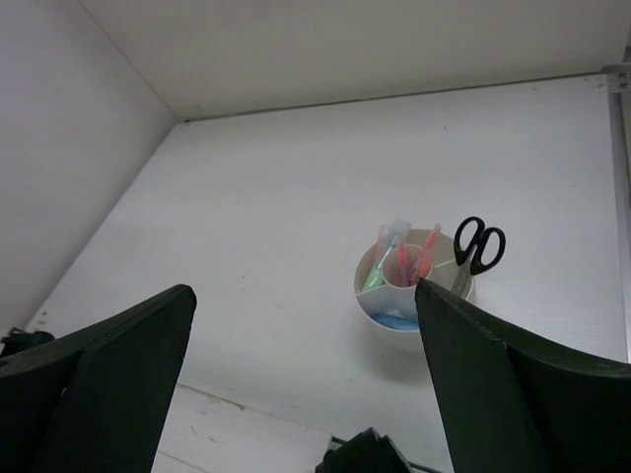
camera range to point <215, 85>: 1.06 metres
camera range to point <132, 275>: 0.84 metres
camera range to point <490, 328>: 0.09 metres
